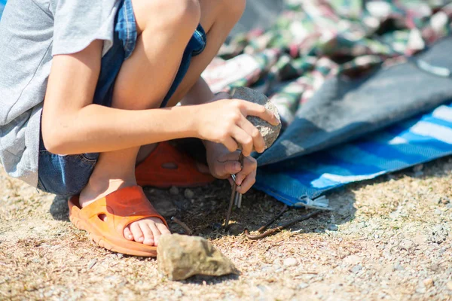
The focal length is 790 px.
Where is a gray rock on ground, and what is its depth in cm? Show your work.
Position in the image: (190, 257)
Opposite edges: (157, 250), (238, 270)
Apparent size = √((238 - 157)² + (270 - 250)²) = 83 px
Real size ≈ 11.7 cm
Distance from the camera = focal length × real size / apparent size = 790 × 11.7 / 83 = 111.4 cm
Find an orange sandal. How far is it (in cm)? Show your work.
Position in the image: (115, 220)
Opposite edges: (69, 211), (167, 226)
Apparent size = √((167 - 69)² + (226 - 211)²) = 99 px
Real size ≈ 15.2 cm
Distance from the camera = focal length × real size / apparent size = 790 × 15.2 / 99 = 121.3 cm
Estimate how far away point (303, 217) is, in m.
1.286
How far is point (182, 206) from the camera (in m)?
1.354
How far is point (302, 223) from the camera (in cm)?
128.0
